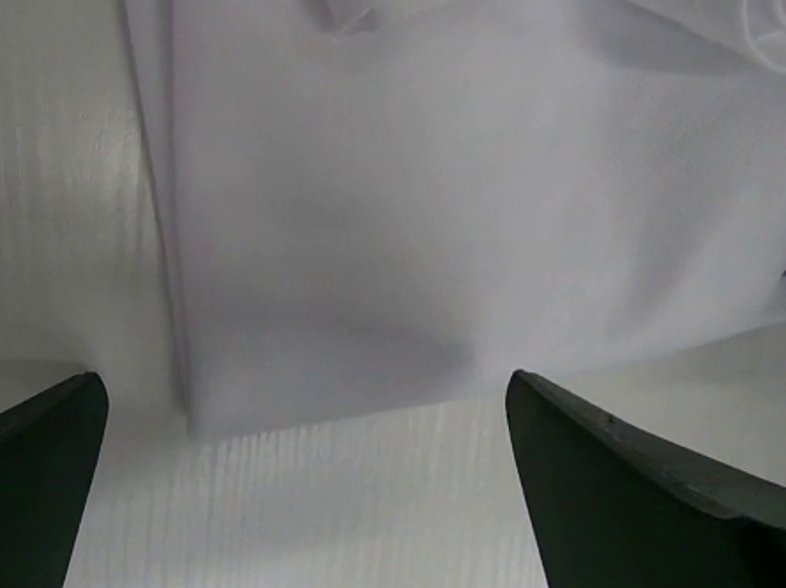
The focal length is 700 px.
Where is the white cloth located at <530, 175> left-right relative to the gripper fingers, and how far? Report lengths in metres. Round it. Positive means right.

0.06

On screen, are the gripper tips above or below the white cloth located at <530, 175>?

below

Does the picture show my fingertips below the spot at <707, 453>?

no

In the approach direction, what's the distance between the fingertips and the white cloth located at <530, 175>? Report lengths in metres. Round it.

0.05

